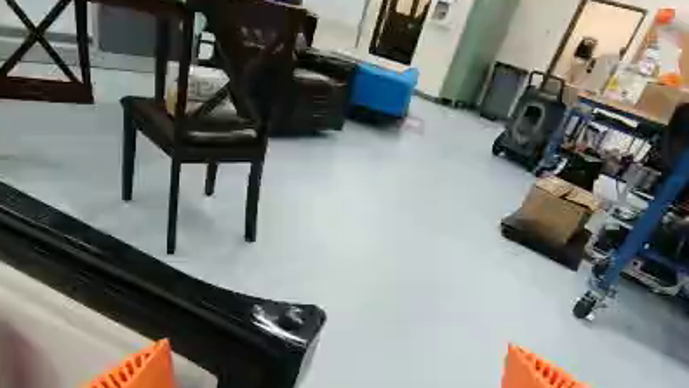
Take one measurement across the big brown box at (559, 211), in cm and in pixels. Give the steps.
True span ≈ 37.6 cm
Edge pixels: (529, 192), (582, 226)
Span in the image = √((582 - 529)² + (226 - 192)²) = 63 px
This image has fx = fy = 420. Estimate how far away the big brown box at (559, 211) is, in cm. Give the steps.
Distance from the camera = focal length × true span / span in the image = 420 × 37.6 / 63 = 250.7 cm
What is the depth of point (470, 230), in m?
2.559
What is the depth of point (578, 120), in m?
4.171
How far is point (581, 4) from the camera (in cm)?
615.1
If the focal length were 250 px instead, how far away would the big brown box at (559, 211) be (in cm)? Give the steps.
Distance from the camera = focal length × true span / span in the image = 250 × 37.6 / 63 = 149.2 cm
